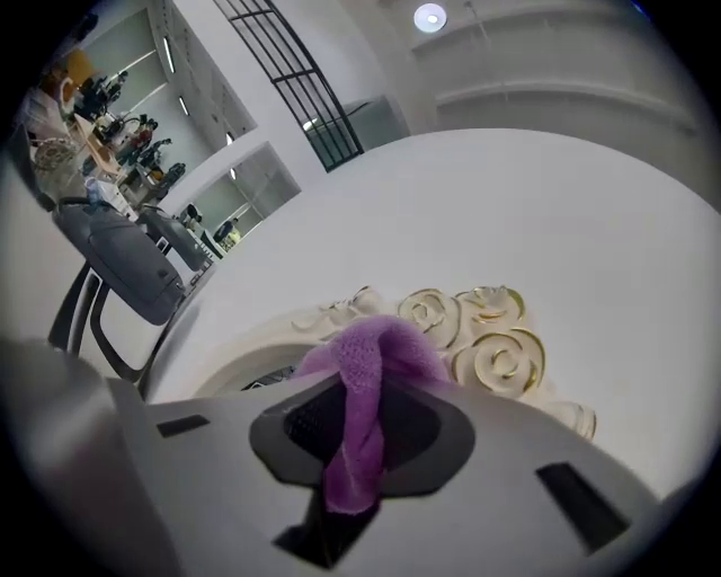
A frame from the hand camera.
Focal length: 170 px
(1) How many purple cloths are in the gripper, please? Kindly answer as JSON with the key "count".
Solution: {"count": 1}
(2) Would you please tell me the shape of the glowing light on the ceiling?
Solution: The glowing ceiling light is round.
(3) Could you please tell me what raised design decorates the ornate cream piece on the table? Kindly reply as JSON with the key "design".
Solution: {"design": "rose-like swirls with gold edging"}
(4) Which is further off, the cloth seen at (366,362) or pixel (295,349)?
Solution: pixel (295,349)
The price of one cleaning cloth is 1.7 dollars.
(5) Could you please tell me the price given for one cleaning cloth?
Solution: The price given for one cleaning cloth is 1.7 dollars.
